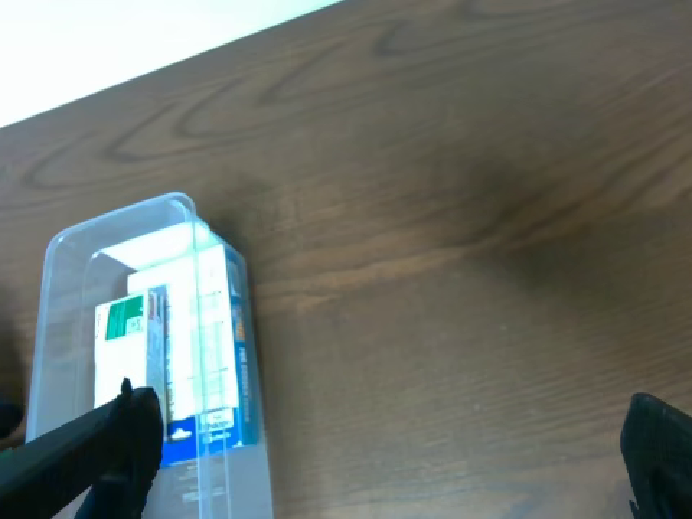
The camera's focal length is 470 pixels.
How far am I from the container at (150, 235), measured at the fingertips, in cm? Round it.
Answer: 37 cm.
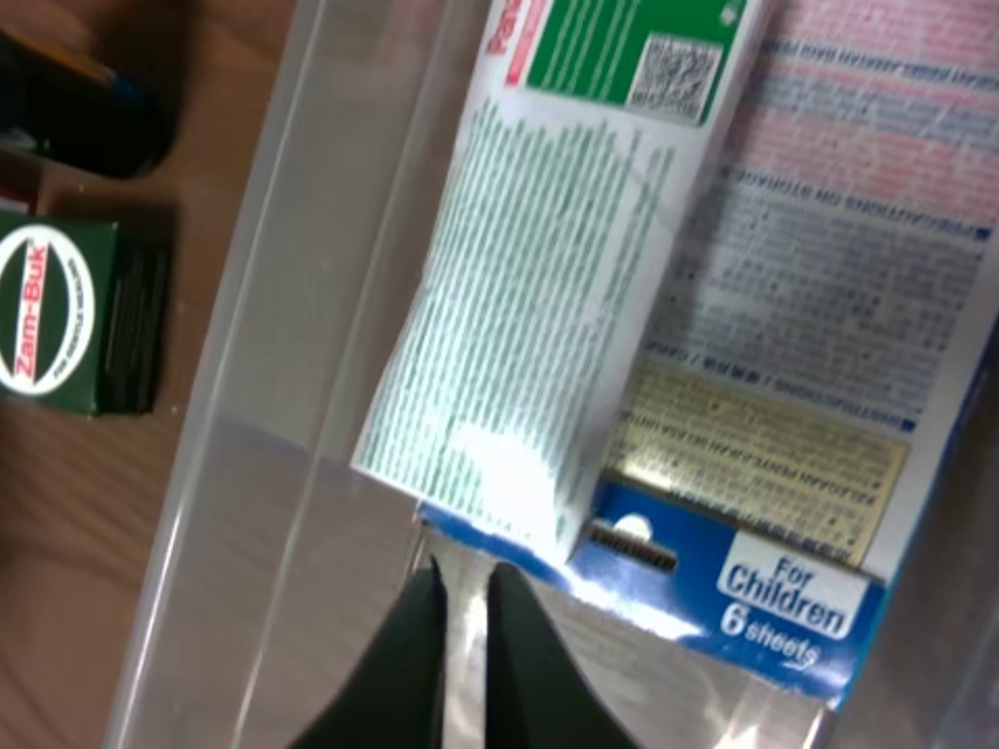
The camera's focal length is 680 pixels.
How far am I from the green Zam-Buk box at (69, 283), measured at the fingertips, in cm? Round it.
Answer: 18 cm.
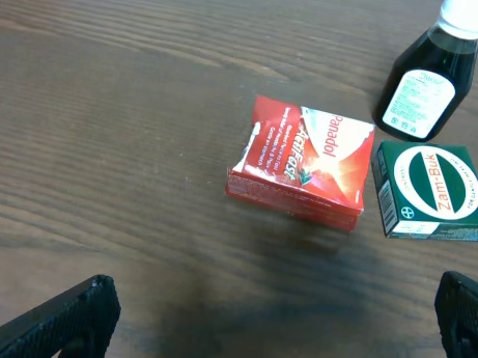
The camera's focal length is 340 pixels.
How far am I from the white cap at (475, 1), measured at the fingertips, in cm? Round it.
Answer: 20 cm.
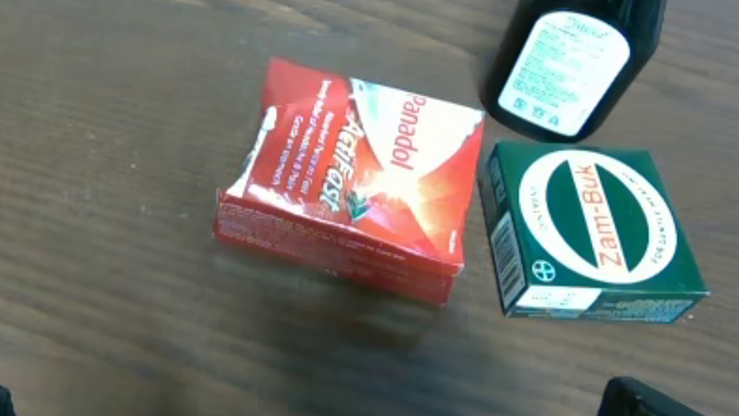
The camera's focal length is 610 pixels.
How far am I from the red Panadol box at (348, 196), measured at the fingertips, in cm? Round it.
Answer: 12 cm.
